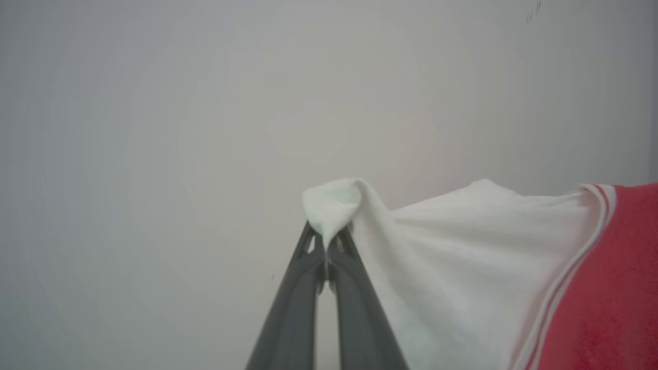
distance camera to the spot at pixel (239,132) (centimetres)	37.6
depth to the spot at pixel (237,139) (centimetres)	37.6
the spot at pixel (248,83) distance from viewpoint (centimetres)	37.2
